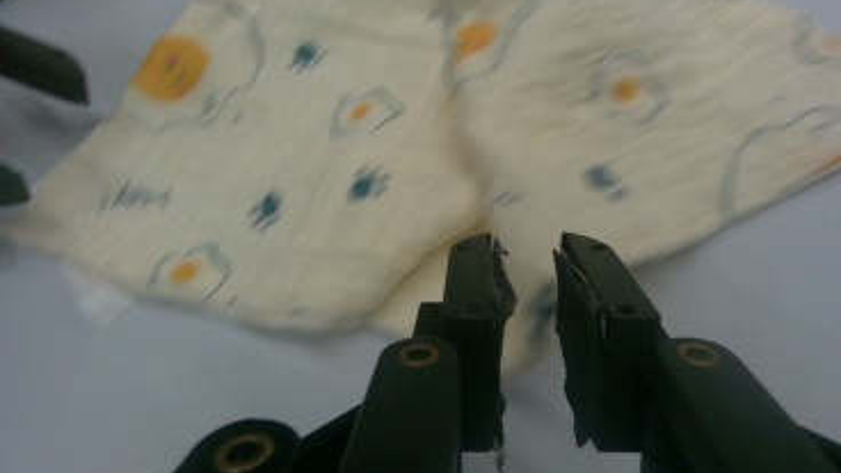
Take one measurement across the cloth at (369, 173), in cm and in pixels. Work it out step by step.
True span ≈ 32.5 cm
Endpoints: (49, 173), (826, 173)
Span in the image = 826 - 49 = 777 px
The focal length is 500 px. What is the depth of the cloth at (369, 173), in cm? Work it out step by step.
Depth = focal length × true span / span in the image = 500 × 32.5 / 777 = 20.9 cm
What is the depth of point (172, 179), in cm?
21.6
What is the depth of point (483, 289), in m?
0.09
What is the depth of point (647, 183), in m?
0.18
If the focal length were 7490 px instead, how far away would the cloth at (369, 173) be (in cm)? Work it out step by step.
Depth = focal length × true span / span in the image = 7490 × 32.5 / 777 = 313.3 cm
